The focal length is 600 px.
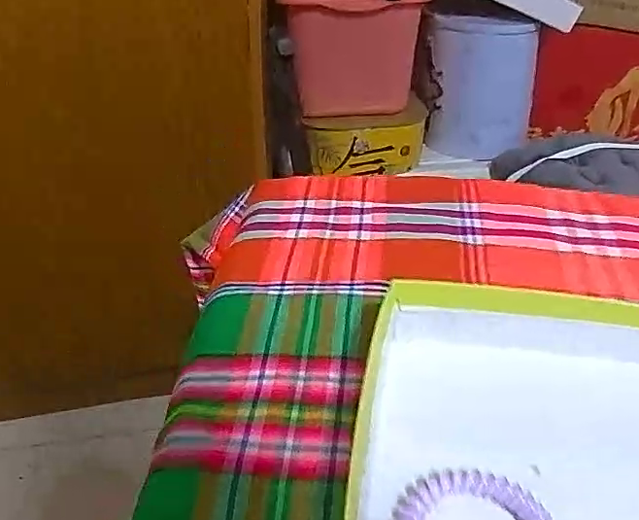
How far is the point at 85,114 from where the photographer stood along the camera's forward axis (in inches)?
24.39

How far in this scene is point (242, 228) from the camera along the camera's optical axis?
363 mm

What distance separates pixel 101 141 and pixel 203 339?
0.448 metres

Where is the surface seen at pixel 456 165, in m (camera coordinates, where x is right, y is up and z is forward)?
(0.225, 0.165, 0.995)

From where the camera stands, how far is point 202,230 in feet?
1.496

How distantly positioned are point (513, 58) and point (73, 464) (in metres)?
0.932

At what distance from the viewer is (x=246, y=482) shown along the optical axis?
0.213m

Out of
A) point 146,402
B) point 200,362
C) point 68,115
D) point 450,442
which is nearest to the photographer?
point 450,442

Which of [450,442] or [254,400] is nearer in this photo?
[450,442]

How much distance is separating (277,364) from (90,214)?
20.44 inches

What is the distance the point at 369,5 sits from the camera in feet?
2.643

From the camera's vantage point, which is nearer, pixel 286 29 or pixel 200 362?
pixel 200 362

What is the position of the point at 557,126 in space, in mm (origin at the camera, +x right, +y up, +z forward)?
(437, 275, 1073)

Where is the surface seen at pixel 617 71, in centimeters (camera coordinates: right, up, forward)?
(53.4, 39.4, 101.3)

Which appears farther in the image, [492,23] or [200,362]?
[492,23]

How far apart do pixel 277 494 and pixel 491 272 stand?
169 mm

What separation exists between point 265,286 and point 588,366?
165mm

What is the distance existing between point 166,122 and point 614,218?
48.0 cm

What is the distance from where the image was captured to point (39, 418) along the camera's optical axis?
2.968 ft

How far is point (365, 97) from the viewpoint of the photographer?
907 millimetres

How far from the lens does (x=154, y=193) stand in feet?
2.284

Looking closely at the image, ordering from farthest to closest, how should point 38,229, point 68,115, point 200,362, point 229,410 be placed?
point 38,229
point 68,115
point 200,362
point 229,410

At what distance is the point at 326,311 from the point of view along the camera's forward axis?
0.951 feet
